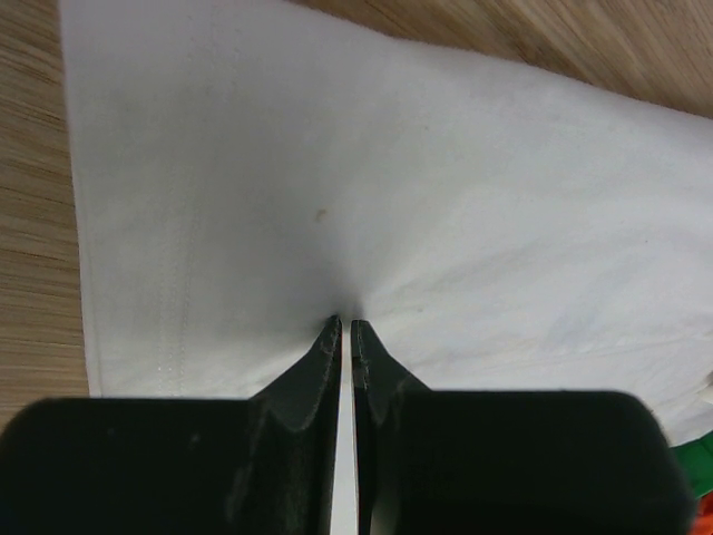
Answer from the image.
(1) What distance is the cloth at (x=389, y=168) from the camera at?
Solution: 0.113 m
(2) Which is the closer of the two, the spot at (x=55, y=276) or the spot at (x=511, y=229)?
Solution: the spot at (x=55, y=276)
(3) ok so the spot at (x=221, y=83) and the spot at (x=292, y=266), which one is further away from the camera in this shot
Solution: the spot at (x=292, y=266)
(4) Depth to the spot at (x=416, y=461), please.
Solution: 0.034 m
